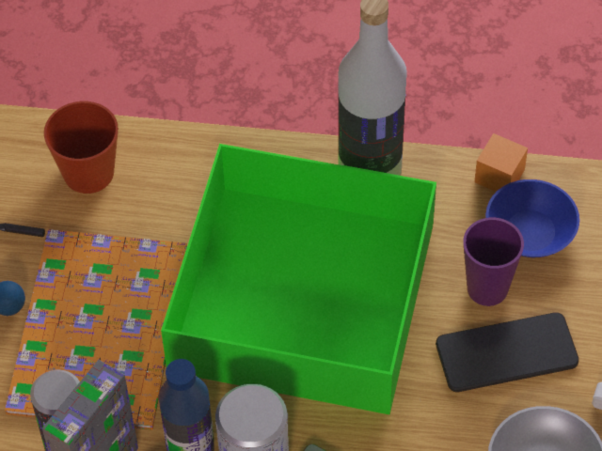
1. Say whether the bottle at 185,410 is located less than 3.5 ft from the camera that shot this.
No.
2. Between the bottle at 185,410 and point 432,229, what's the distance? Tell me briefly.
1.4 ft or so.
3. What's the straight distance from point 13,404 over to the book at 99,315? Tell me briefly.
About 0.5 ft apart.
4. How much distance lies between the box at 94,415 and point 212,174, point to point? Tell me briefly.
About 1.2 ft.
